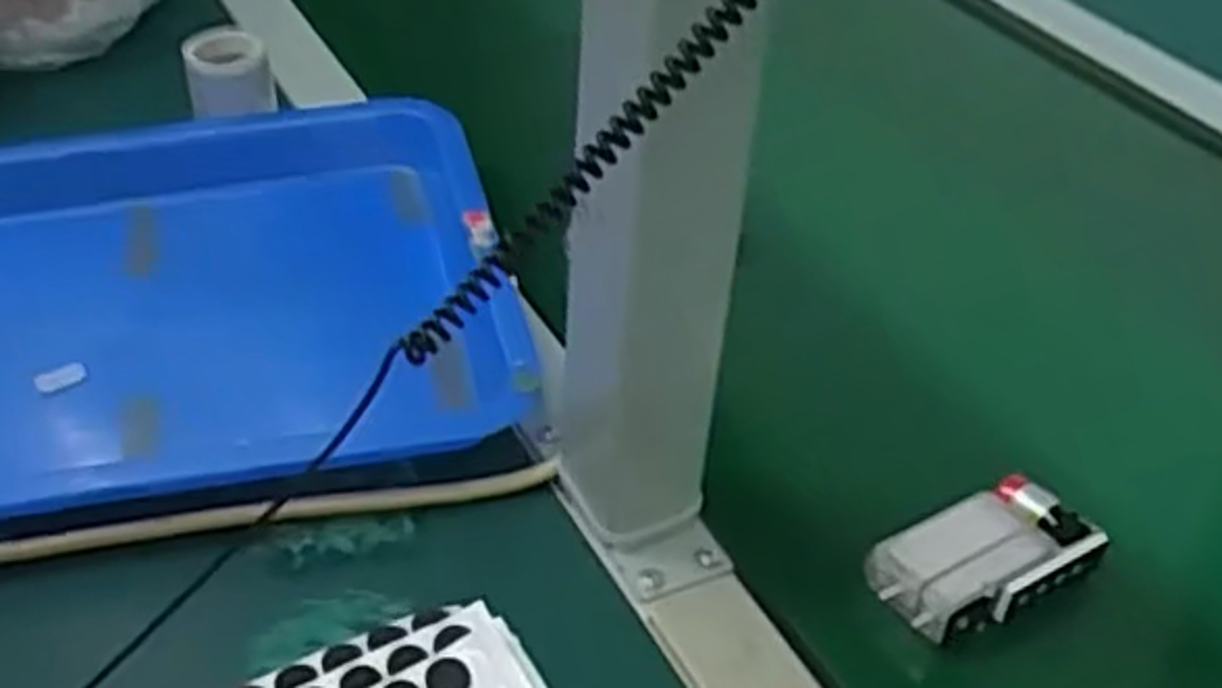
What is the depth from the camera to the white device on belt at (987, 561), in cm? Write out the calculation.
Edge pixels: (890, 608), (1077, 512)
True size parallel to the image plane ≈ 7.4 cm
Size in the image = √((1077 − 890)² + (608 − 512)²) = 210 px
Focal length ≈ 1300 px
Depth = focal length × true size ÷ size in the image = 1300 × 7.4 ÷ 210 = 45.8 cm
